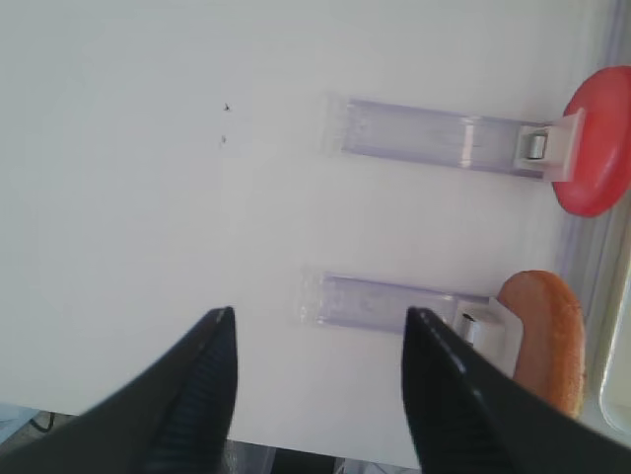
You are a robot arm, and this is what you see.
the spot at pixel column 313, row 77 depth (from camera) = 313 mm
the spot at pixel column 288, row 274 camera depth = 327 mm
the spot at pixel column 101, row 267 z-depth = 331 mm
lens-to-spot at pixel column 354, row 444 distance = 338 mm
the spot at pixel column 434, row 394 depth from viewpoint = 94 mm
the spot at pixel column 342, row 185 camera distance = 320 mm
the spot at pixel column 433, row 192 depth (from camera) = 318 mm
